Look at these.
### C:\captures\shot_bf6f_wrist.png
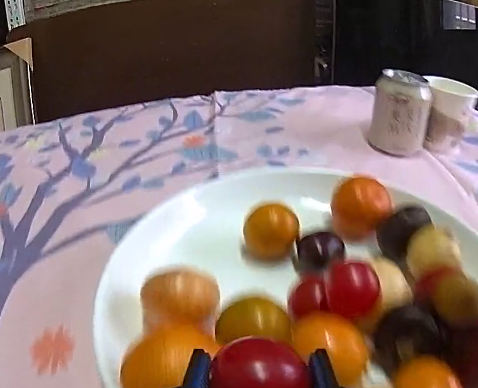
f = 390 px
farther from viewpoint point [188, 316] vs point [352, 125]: point [352, 125]
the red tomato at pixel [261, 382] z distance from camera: 0.097 m
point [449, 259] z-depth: 0.213 m
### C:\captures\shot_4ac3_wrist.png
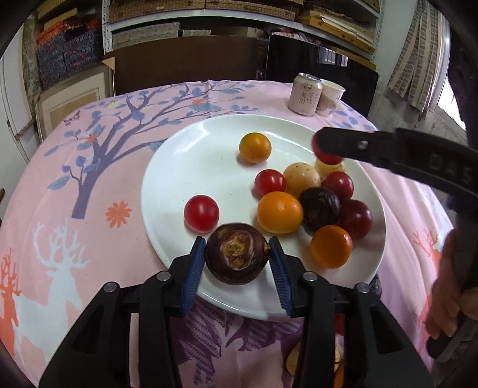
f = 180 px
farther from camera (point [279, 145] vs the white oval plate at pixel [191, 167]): point [279, 145]
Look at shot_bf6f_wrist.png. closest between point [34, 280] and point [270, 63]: point [34, 280]
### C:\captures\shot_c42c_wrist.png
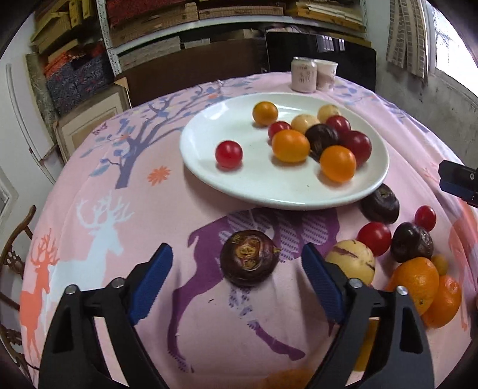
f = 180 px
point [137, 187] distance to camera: 0.211 m
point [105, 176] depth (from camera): 0.241 m
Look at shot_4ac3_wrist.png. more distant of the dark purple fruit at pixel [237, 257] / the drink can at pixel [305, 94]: the drink can
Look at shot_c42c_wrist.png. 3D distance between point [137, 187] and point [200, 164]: 0.097 m
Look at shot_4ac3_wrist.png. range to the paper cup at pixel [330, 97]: 0.339 m
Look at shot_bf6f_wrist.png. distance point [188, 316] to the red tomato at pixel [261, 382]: 0.094 m
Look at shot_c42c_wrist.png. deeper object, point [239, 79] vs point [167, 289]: point [239, 79]
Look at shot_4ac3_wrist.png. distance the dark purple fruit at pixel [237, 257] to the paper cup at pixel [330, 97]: 0.415 m
